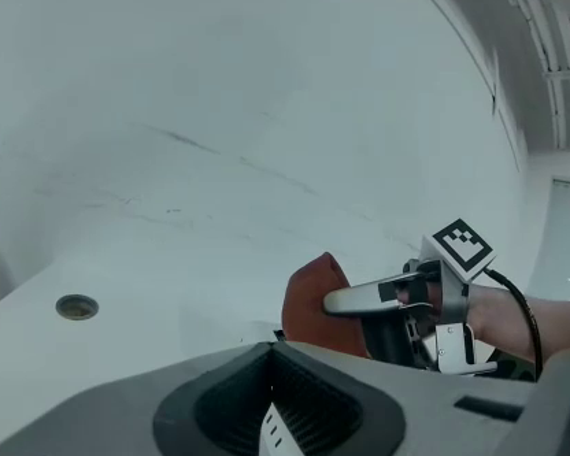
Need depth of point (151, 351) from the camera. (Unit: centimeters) 23.0 centimeters.
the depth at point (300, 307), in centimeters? 22.5 centimeters.
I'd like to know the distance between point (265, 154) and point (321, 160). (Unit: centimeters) 13.4 centimeters.
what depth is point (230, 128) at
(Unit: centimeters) 37.5 centimeters.
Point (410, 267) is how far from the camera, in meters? 0.242 meters.
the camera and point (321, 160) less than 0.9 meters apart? Yes.
